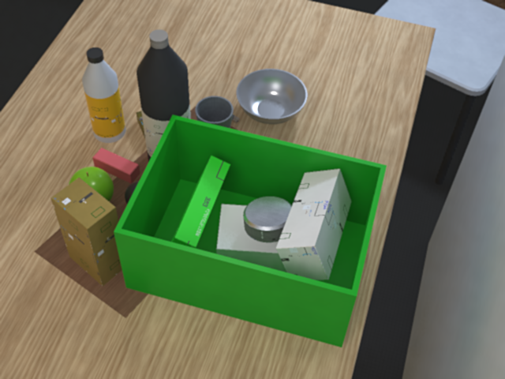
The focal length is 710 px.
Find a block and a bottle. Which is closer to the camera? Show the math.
Block: at (116, 165), depth ≈ 135.4 cm
Bottle: at (162, 88), depth ≈ 119.6 cm
Comparison: 119.6 < 135.4
Answer: bottle
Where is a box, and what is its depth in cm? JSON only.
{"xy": [88, 230], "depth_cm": 109.4}
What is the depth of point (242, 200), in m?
1.344
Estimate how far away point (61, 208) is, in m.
1.117
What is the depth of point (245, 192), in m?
1.345
